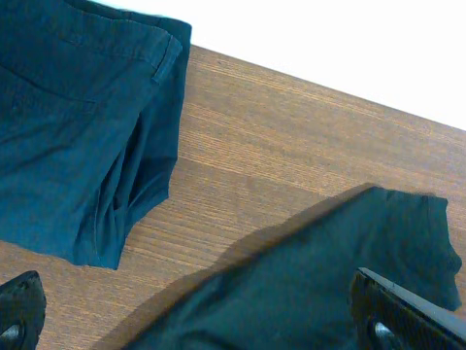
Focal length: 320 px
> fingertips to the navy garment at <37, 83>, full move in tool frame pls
147 mm left, 23 mm up, 221 mm forward
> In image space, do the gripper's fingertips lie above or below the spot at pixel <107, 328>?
Above
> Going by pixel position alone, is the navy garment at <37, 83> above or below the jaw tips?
Above
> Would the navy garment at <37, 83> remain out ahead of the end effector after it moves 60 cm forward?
No
